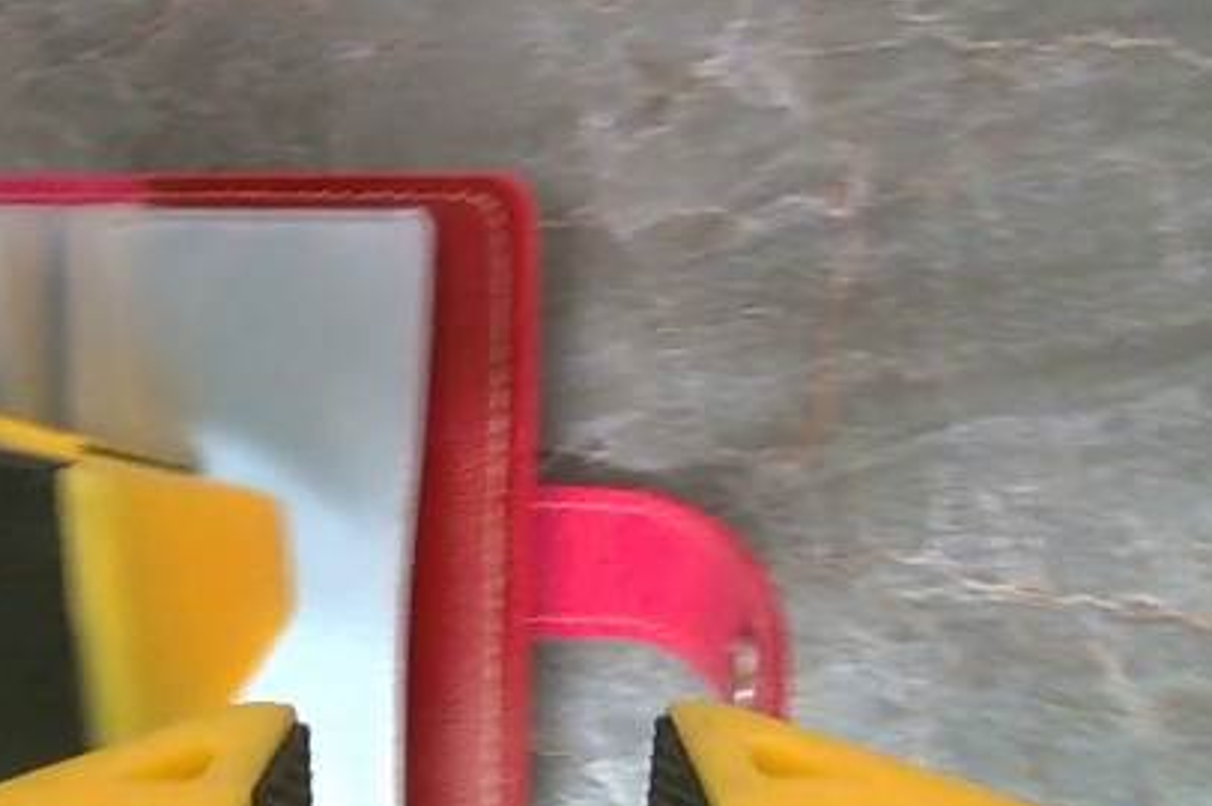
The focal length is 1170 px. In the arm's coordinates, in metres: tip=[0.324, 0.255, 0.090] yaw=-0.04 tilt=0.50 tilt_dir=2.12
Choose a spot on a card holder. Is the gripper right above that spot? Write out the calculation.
Card holder: pixel (520, 562)
Spot straight below the gripper: (626, 551)
Offset right in the picture ≈ -0.014 m
Offset up in the picture ≈ -0.002 m
Picture right, in the arm's axes = (cos(yaw), sin(yaw)) = (cos(-0.04), sin(-0.04)) = (0.999, -0.040)
Picture up, in the arm's axes = (-sin(yaw), cos(yaw)) = (0.040, 0.999)
Move = offset right * picture right + offset up * picture up = -0.014 * (0.999, -0.040) + (-0.002) * (0.040, 0.999) = (-0.014, -0.001) m
Target = tip + move = (0.324, 0.255) + (-0.014, -0.001) = (0.310, 0.254) m
Distance to move = sqrt((-0.014)^2 + (-0.001)^2) = 0.014 m
Lined up (within 0.02 m)? 0.014 < 0.02, so yes
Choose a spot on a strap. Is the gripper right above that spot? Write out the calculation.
Strap: pixel (634, 565)
Spot straight below the gripper: (626, 551)
Offset right in the picture ≈ 0.001 m
Offset up in the picture ≈ -0.002 m
Picture right, in the arm's axes = (cos(yaw), sin(yaw)) = (cos(-0.04), sin(-0.04)) = (0.999, -0.040)
Picture up, in the arm's axes = (-sin(yaw), cos(yaw)) = (0.040, 0.999)
Move = offset right * picture right + offset up * picture up = 0.001 * (0.999, -0.040) + (-0.002) * (0.040, 0.999) = (0.001, -0.002) m
Target = tip + move = (0.324, 0.255) + (0.001, -0.002) = (0.325, 0.253) m
Distance to move = sqrt(0.001^2 + (-0.002)^2) = 0.002 m
Lined up (within 0.02 m)? 0.002 < 0.02, so yes
